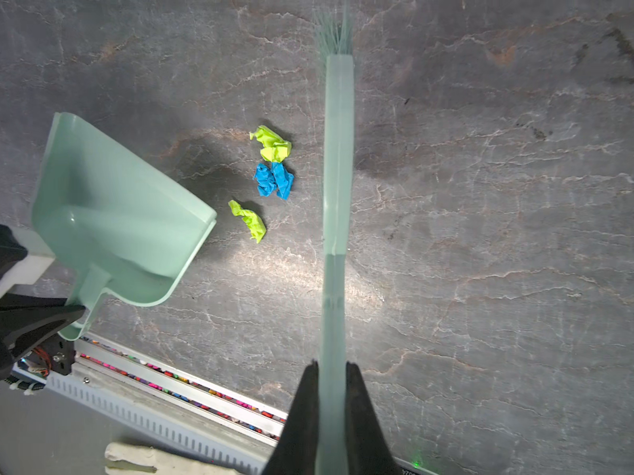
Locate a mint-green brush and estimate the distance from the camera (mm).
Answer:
(337, 164), 88 mm

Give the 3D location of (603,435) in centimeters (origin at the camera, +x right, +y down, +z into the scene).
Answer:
(27.9, 18.1, 25.2)

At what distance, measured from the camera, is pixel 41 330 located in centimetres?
27.3

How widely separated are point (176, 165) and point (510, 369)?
0.401 metres

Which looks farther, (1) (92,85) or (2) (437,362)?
(1) (92,85)

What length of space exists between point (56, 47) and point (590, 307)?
594mm

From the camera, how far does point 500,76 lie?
204mm

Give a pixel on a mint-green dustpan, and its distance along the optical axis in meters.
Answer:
(109,214), 0.282 meters

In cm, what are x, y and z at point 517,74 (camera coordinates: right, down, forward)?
(15.9, -12.1, 20.1)

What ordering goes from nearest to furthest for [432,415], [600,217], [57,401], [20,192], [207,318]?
1. [600,217]
2. [432,415]
3. [207,318]
4. [20,192]
5. [57,401]

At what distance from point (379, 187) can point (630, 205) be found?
0.200 meters

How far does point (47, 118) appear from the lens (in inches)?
12.98

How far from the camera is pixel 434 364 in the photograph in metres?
0.278

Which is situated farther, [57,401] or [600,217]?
[57,401]

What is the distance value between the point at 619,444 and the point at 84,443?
0.721m

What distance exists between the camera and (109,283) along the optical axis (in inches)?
10.98

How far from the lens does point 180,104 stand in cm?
28.1

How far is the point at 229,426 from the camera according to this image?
382mm

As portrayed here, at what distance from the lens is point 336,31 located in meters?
0.224
